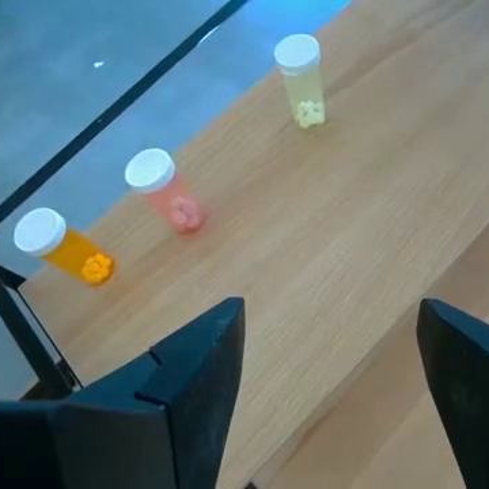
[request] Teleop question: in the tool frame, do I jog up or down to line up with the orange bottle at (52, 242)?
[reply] To aim directly at the orange bottle at (52, 242), the end effector must shift, in its own frame, down.
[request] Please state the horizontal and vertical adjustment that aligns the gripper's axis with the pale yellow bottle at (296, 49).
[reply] 0.007 m left and 0.078 m up should do it.
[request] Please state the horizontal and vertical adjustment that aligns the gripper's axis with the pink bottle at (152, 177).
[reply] 0.085 m left and 0.011 m up should do it.
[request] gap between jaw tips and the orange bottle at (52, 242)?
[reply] roughly 0.189 m
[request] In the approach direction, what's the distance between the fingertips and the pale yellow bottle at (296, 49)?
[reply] Something like 0.187 m.
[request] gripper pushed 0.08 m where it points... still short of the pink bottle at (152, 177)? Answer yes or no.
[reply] yes
